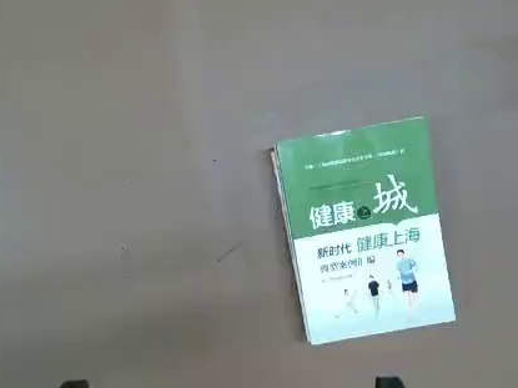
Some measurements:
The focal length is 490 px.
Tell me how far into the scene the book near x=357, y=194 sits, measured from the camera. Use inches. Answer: The book near x=357, y=194 sits about 21.8 inches away.
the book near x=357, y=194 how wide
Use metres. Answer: Around 0.174 metres across.
